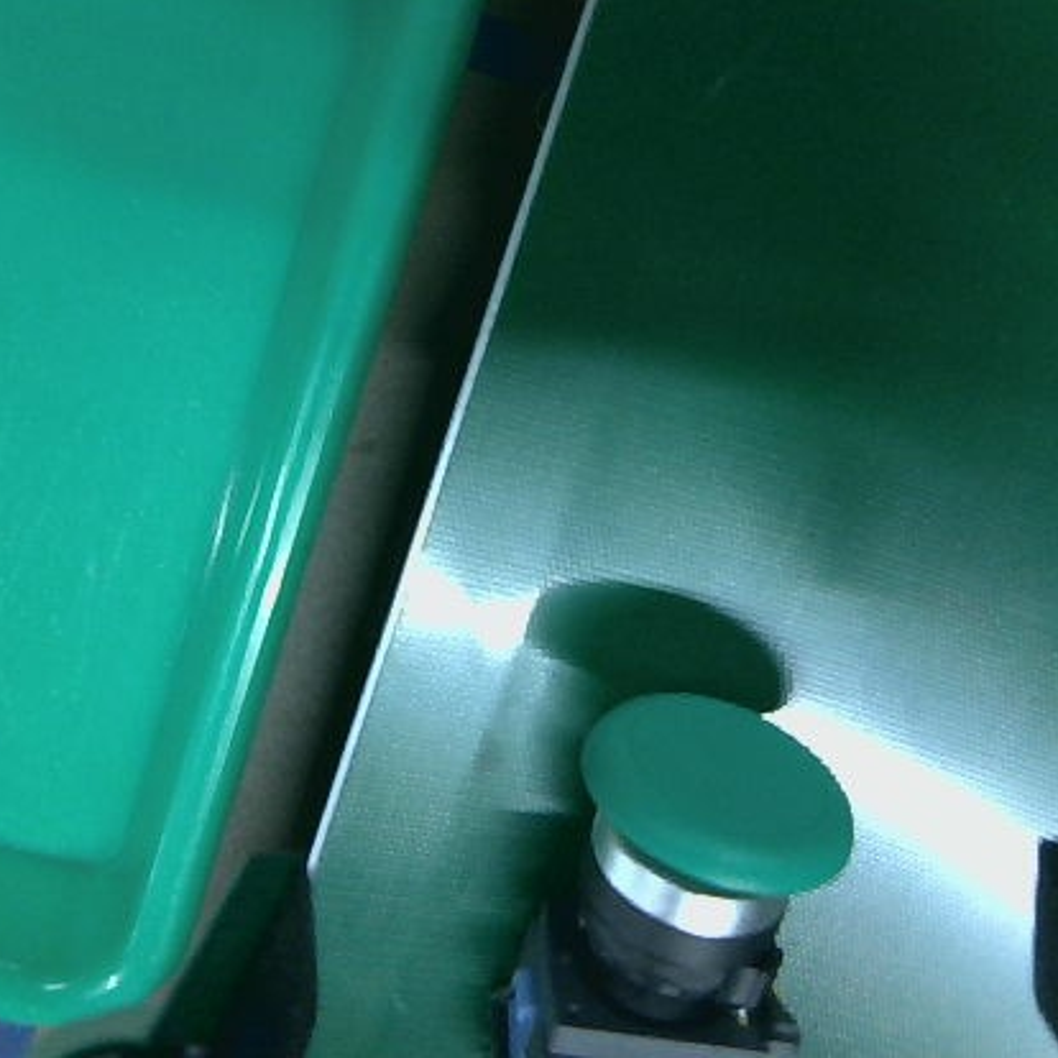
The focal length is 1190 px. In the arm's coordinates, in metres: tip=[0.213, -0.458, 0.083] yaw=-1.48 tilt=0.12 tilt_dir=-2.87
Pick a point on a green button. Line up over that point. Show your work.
Green button: at (714, 785)
Spot straight below the gripper: (664, 869)
Offset right in the image ≈ 0.008 m
Offset up in the image ≈ 0.008 m
Image right, in the arm's axes = (cos(yaw), sin(yaw)) = (cos(-1.48), sin(-1.48)) = (0.091, -0.996)
Image up, in the arm's axes = (-sin(yaw), cos(yaw)) = (0.996, 0.091)
Move = offset right × image right + offset up × image up = 0.008 × (0.091, -0.996) + 0.008 × (0.996, 0.091) = (0.009, -0.007) m
Goal = tip + move = (0.213, -0.458) + (0.009, -0.007) = (0.222, -0.465) m
Distance to move = √(0.009² + (-0.007)²) = 0.011 m
Lined up before moving (within 0.02 m)? 0.011 < 0.02, so yes
